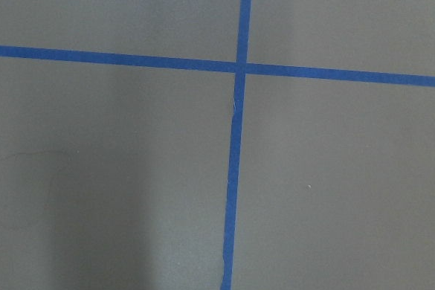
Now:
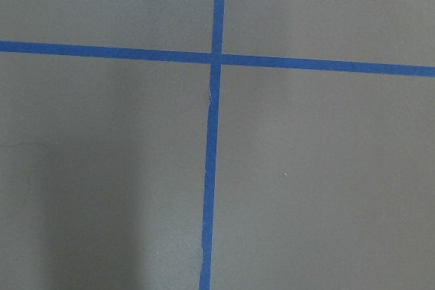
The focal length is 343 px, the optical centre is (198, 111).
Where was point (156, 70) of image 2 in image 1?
[180, 78]
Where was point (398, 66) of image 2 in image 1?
[426, 78]
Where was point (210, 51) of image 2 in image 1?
[234, 60]
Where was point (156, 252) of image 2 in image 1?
[177, 263]
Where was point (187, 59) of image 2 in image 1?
[211, 67]
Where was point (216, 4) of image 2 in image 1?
[241, 12]
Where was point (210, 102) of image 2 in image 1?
[234, 112]
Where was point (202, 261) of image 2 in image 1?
[223, 273]
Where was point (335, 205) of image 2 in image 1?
[359, 219]
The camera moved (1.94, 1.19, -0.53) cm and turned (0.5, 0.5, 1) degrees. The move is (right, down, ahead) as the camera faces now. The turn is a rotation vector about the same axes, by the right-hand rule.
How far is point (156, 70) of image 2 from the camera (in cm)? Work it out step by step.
Match in image 1: (180, 78)
Lens distortion: small
Without the rotation = (180, 78) rotated by (-0.5, -0.5, -1) degrees = (176, 81)
Disparity in x = 176 − 156 = 20 px
Pixels from centre = 176 − 198 = -22 px
Depth = (focal length × move right − pixels from centre × move ahead) / disparity = (343 × 1.94 − (-22) × (-0.53)) / 20 = (665.42 − 11.66) / 20 = 653.76 / 20 = 32.7 cm
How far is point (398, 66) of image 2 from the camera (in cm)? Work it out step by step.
Match in image 1: (426, 78)
Lens distortion: small
Without the rotation = (426, 78) rotated by (-0.5, -0.5, -1) degrees = (421, 77)
Disparity in x = 421 − 398 = 23 px
Pixels from centre = 421 − 198 = 223 px
Depth = (focal length × move right − pixels from centre × move ahead) / disparity = (343 × 1.94 − 223 × (-0.53)) / 23 = (665.42 − (-118.19)) / 23 = 783.61 / 23 = 34.1 cm
